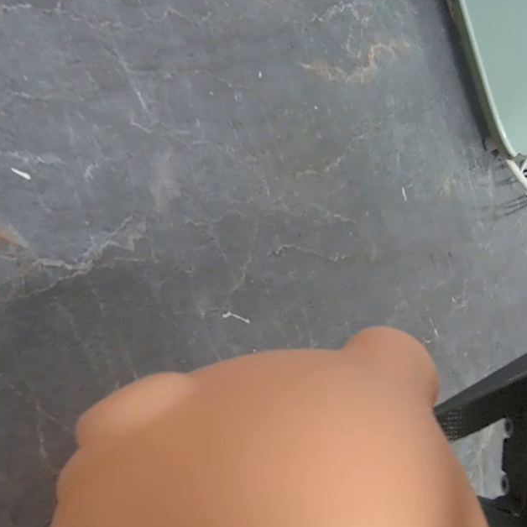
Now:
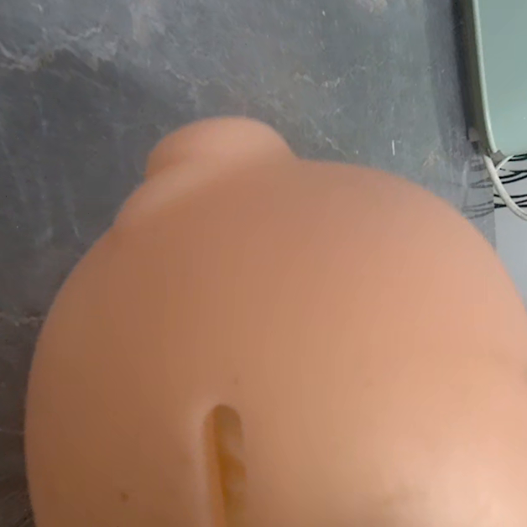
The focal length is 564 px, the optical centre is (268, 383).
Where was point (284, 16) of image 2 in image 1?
[279, 129]
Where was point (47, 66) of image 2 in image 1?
[98, 263]
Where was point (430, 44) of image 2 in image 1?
[428, 80]
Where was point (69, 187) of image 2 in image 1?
[126, 346]
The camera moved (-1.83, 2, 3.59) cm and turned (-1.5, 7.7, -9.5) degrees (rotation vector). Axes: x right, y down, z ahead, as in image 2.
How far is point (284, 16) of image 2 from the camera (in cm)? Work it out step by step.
Match in image 1: (279, 129)
Lens distortion: small, but non-square pixels can throw off triangulation
Estimated depth ≈ 23.6 cm
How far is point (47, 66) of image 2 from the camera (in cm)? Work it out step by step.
Match in image 1: (98, 263)
Lens distortion: small, but non-square pixels can throw off triangulation
Estimated depth ≈ 13.5 cm
